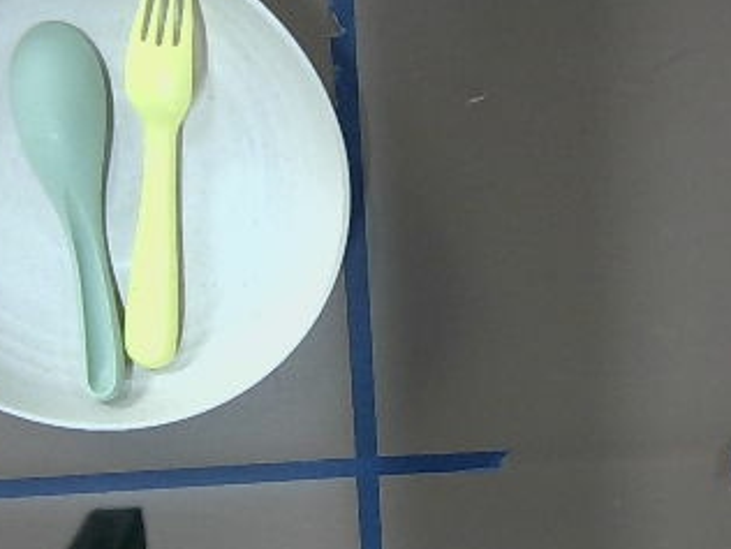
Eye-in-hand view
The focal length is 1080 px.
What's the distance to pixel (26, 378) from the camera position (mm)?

446

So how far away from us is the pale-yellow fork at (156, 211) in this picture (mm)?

424

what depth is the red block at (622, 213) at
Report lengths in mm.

No red block visible.

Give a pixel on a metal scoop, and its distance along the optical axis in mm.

Not visible.

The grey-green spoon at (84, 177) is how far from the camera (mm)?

415

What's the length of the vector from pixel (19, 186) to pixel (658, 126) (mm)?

254

